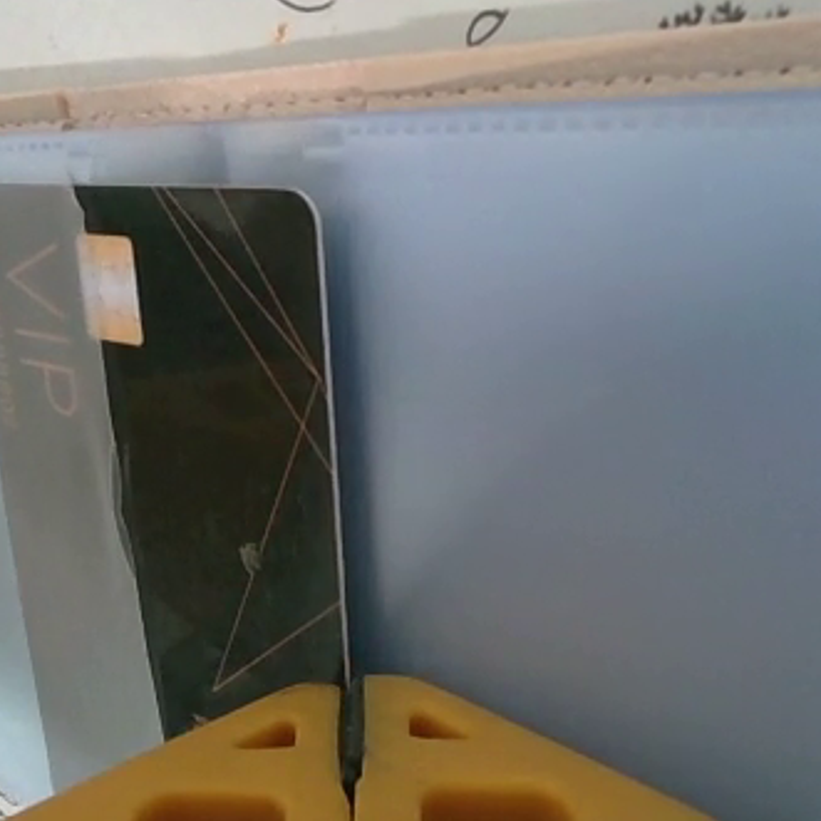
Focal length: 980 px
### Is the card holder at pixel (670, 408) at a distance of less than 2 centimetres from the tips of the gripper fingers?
no

